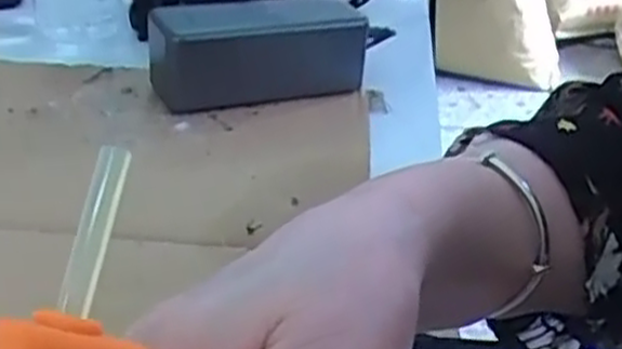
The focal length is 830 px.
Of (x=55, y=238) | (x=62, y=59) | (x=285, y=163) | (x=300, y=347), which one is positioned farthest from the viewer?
(x=62, y=59)

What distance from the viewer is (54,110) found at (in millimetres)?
495

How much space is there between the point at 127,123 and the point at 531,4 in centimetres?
239.6

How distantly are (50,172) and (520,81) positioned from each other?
237.8cm

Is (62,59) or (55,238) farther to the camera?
(62,59)

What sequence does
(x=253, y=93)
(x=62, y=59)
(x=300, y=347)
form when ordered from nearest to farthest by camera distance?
(x=300, y=347) < (x=253, y=93) < (x=62, y=59)

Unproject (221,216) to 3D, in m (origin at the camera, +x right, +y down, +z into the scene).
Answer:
(-0.043, 0.020, 0.396)

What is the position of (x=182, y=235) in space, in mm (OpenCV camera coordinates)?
(-61, 29, 388)

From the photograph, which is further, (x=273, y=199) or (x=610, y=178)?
(x=273, y=199)

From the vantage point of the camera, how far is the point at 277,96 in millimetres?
512

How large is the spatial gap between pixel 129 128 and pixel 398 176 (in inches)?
9.96

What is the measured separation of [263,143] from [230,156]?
0.082ft

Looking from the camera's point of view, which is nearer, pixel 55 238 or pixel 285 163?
pixel 55 238

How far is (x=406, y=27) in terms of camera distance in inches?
26.63

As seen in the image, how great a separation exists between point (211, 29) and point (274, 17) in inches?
1.76

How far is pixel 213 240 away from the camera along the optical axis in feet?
1.265

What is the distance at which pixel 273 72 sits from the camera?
19.76 inches

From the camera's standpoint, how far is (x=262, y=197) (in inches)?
16.12

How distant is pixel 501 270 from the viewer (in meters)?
0.285

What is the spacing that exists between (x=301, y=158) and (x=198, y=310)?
0.860 feet

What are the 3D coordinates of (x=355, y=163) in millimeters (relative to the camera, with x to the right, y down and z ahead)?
(25, -6, 468)

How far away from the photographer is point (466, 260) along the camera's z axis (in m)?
0.266

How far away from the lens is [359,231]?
0.739 ft
